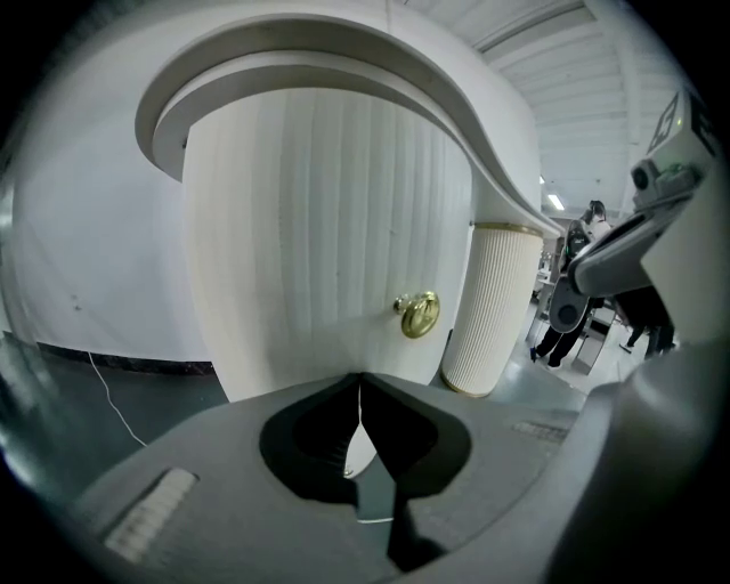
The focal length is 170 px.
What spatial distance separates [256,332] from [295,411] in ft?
0.188

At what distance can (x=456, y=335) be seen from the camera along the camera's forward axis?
68.5cm

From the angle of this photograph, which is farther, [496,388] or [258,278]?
[496,388]

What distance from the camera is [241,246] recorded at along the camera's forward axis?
0.081 metres

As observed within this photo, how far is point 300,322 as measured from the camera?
0.317ft

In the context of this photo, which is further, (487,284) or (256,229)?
(487,284)

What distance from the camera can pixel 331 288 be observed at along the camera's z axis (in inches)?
3.80

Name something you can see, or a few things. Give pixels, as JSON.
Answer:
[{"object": "gold ring knob", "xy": [419, 314]}]

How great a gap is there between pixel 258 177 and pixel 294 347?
9.8 centimetres

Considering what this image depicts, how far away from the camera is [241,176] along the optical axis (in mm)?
70

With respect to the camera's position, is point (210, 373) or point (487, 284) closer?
point (487, 284)

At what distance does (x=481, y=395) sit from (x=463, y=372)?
0.176 meters

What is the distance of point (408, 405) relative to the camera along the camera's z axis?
6.6 centimetres

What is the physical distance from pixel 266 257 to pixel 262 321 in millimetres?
38

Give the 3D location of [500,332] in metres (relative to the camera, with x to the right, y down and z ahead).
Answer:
(0.530, 0.165, 0.551)

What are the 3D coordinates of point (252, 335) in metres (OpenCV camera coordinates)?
(-0.069, 0.029, 0.096)

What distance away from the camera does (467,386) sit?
64.0 centimetres

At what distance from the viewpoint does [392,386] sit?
3.38 inches
